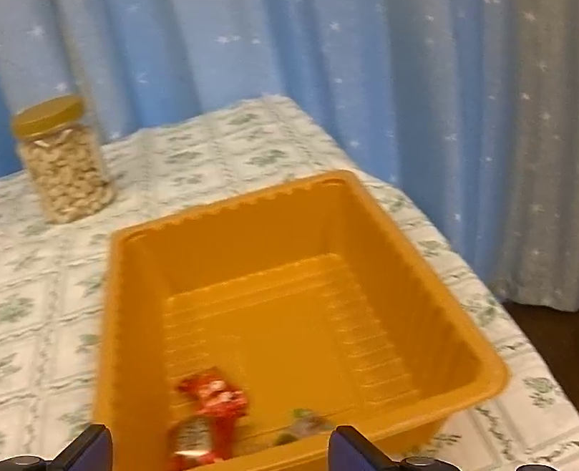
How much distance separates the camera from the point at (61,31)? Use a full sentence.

The point at (61,31) has a depth from the camera of 791 millimetres.

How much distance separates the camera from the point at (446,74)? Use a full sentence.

The point at (446,74) has a depth from the camera of 940 millimetres.

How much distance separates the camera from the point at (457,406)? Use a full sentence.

The point at (457,406) has a depth from the camera of 237 millimetres.

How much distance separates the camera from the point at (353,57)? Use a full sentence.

The point at (353,57) has a depth from the camera of 998 millimetres.

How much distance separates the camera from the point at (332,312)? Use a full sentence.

The point at (332,312) has a depth from the camera of 411 millimetres.

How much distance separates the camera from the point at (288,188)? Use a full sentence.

The point at (288,188) has a depth from the camera of 456 millimetres.

